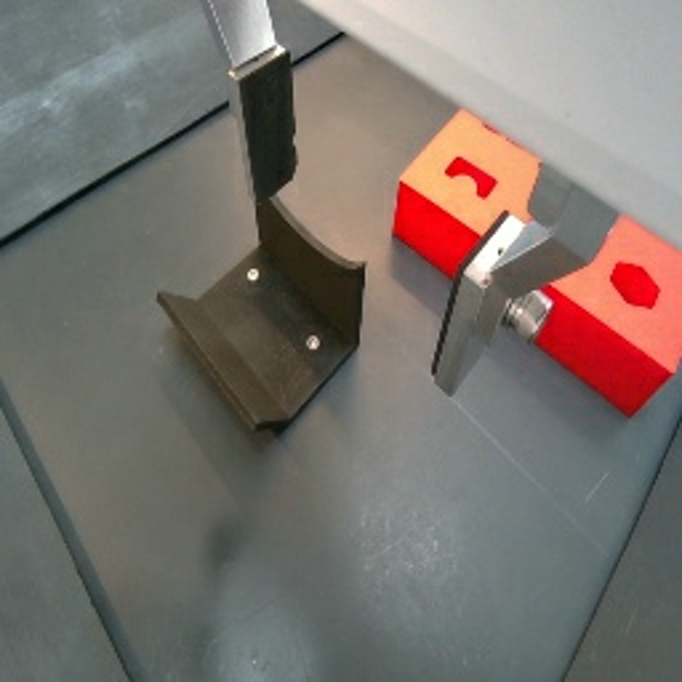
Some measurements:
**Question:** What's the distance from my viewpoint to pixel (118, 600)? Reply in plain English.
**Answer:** It's roughly 25.8 centimetres from the lens.

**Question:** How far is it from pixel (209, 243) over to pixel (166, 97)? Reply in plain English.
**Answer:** About 15.8 centimetres apart.

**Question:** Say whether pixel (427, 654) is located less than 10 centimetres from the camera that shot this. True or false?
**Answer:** False

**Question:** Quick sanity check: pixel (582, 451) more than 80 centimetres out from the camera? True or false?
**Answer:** False

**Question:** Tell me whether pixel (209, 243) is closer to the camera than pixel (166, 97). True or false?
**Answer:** True

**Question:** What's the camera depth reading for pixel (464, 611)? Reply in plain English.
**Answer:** Roughly 25.9 centimetres from the viewpoint.

